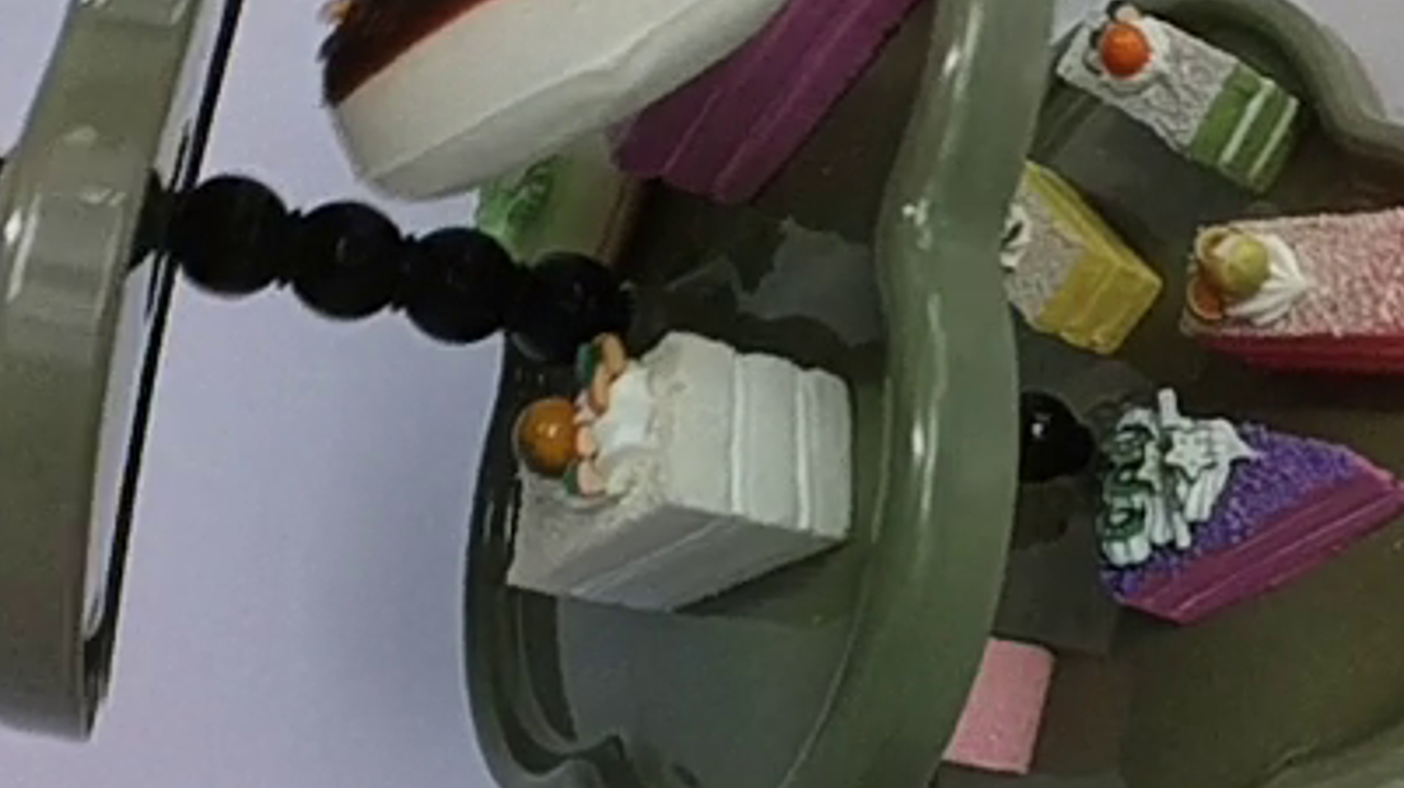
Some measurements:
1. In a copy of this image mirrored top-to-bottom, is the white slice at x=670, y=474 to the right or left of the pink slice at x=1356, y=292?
left
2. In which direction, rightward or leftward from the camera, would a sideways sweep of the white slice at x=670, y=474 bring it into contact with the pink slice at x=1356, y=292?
rightward
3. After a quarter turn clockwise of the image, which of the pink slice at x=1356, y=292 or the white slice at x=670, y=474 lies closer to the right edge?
the pink slice
